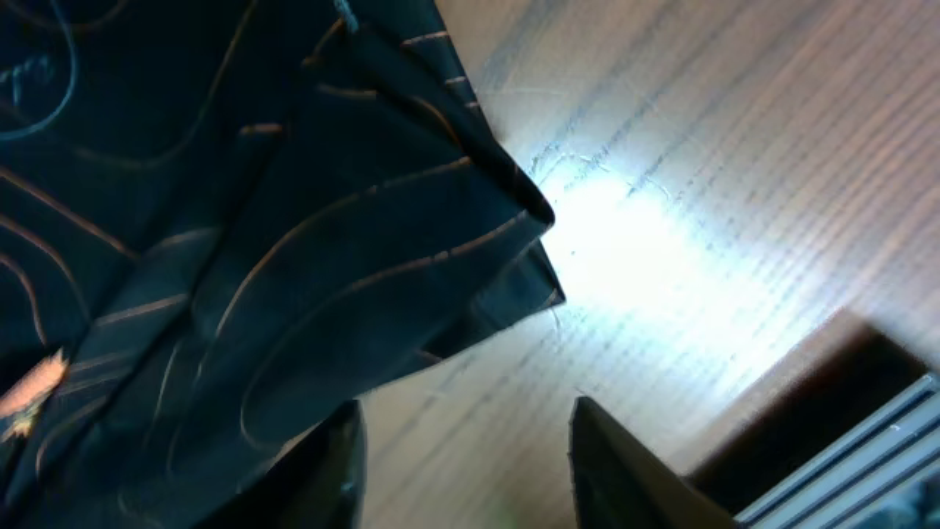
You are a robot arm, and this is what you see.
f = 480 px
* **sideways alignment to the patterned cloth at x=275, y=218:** 4.7 cm left
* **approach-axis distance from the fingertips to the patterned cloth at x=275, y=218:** 3.9 cm
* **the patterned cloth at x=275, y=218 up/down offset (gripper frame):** 3.2 cm up
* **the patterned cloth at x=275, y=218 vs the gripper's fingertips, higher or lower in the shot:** higher
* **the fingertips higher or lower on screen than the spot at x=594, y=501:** higher
